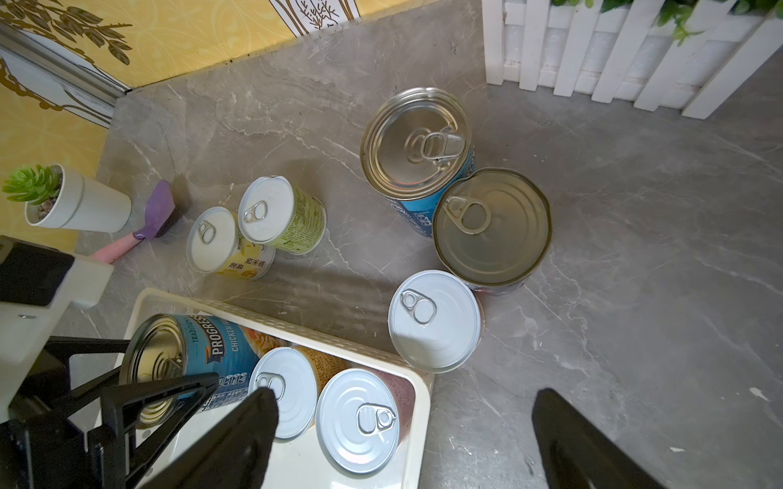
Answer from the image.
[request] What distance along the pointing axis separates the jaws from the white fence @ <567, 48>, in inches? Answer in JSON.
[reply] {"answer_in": 9.0}
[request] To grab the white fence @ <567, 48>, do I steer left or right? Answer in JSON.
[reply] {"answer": "right"}
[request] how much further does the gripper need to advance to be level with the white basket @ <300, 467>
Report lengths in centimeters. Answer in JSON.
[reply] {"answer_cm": 10.1}
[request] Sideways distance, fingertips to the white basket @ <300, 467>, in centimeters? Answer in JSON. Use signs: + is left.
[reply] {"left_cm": 10.8}
